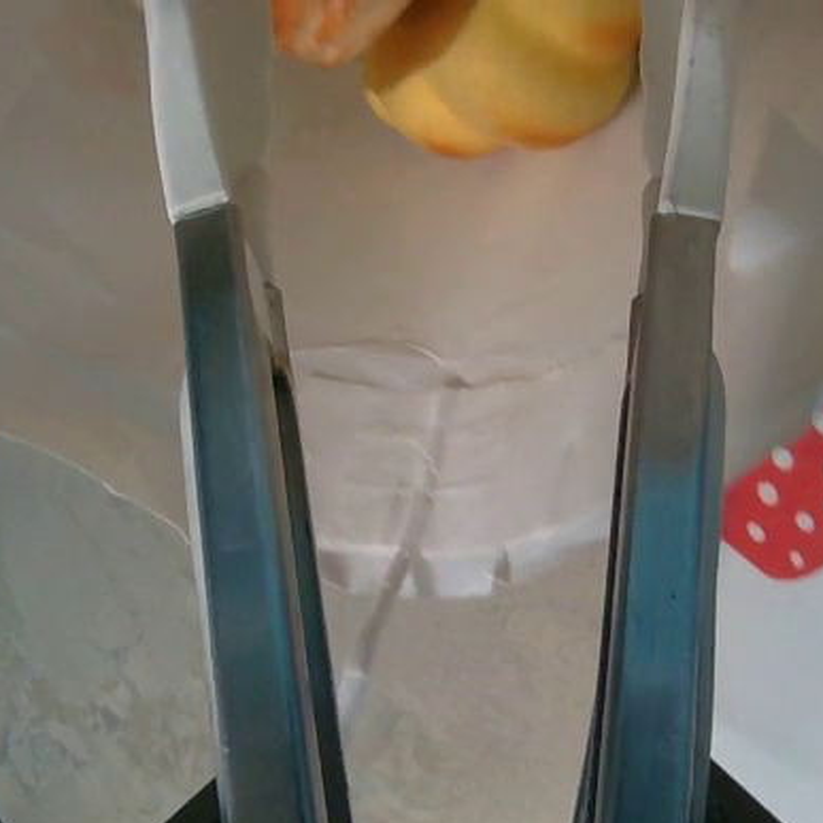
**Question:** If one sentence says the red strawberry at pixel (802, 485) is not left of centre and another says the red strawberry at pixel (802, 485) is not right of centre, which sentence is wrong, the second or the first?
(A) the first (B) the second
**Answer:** B

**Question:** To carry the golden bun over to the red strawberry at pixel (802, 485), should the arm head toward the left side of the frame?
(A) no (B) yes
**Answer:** A

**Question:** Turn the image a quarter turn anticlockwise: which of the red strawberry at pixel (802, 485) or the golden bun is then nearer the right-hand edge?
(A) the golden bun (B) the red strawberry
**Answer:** B

